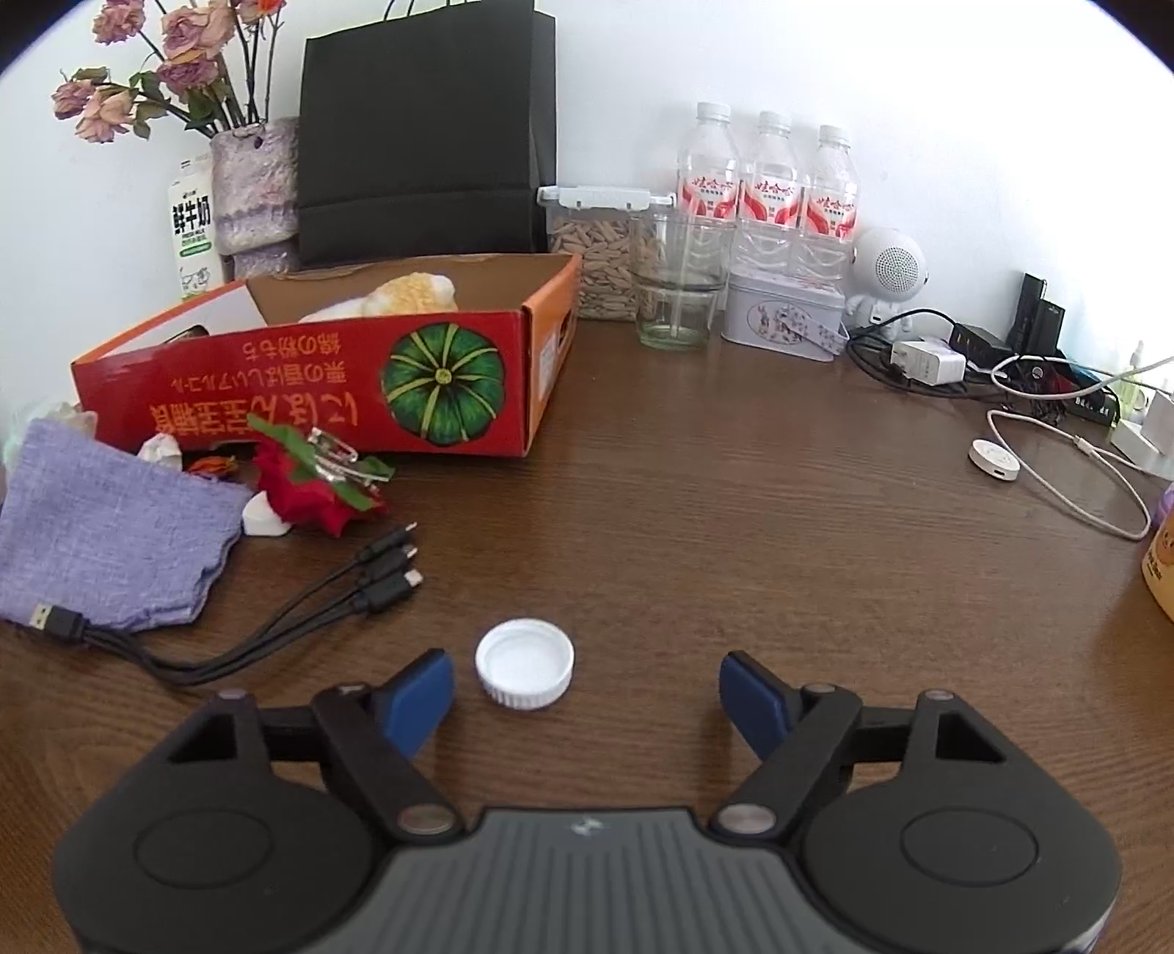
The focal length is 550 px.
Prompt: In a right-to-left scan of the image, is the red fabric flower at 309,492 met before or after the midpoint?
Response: After.

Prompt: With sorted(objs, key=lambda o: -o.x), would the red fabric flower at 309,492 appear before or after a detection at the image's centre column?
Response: After.

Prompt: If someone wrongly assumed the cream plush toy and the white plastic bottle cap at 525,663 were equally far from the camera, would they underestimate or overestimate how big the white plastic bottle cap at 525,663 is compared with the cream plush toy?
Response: Overestimate.

